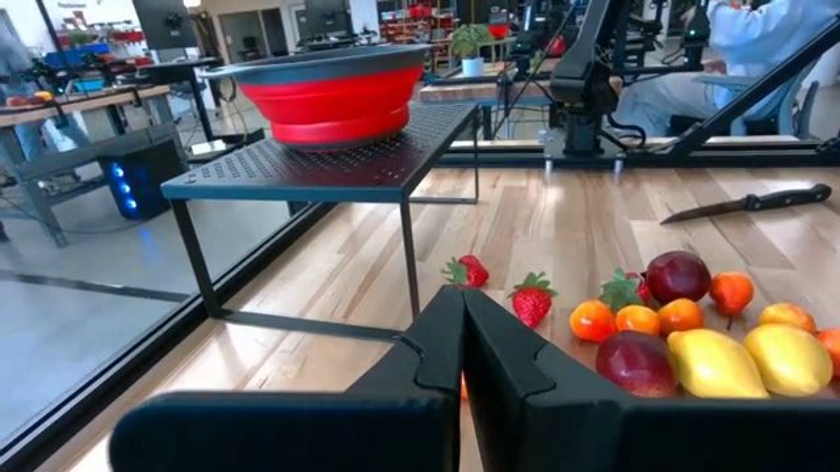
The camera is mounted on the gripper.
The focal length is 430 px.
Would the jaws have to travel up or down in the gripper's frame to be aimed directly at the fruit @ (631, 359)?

Move the gripper down.

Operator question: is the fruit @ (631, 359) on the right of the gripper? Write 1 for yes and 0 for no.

1

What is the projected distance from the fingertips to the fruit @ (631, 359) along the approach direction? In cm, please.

13.2 centimetres ahead.

